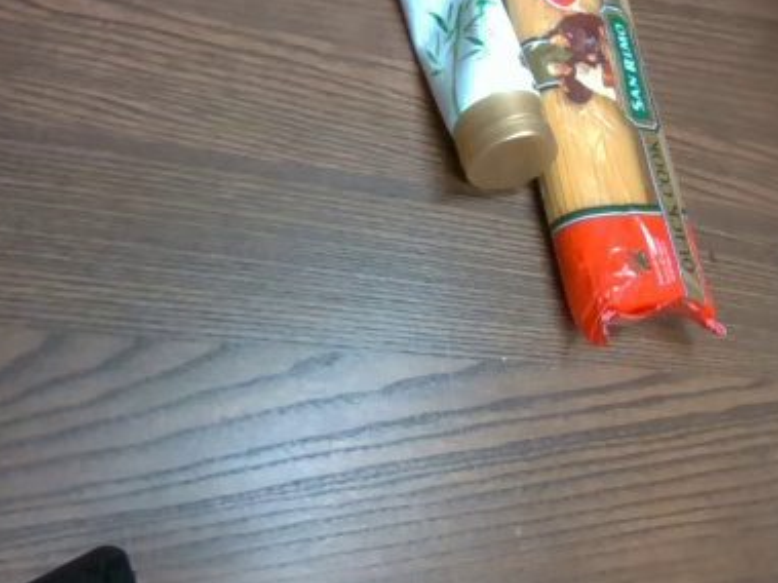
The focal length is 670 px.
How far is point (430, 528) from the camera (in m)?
0.297
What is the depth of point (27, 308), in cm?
25.8
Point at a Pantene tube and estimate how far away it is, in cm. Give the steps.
Position in the image: (462, 33)
Opposite edges: (434, 92), (520, 58)
Apparent span = √((520 − 434)² + (92 − 58)²) = 92 px
Actual span ≈ 4.6 cm
Depth = focal length × actual span ÷ apparent span = 670 × 4.6 ÷ 92 = 33.5 cm
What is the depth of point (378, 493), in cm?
29.3
